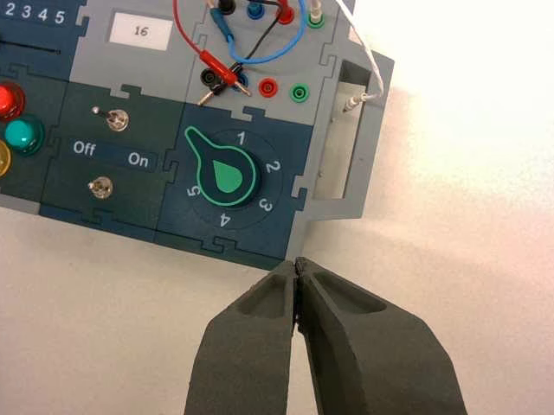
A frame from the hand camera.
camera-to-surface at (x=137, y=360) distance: 14 in
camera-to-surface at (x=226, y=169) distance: 10 in
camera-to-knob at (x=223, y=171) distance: 10 in
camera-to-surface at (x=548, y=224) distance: 13 in
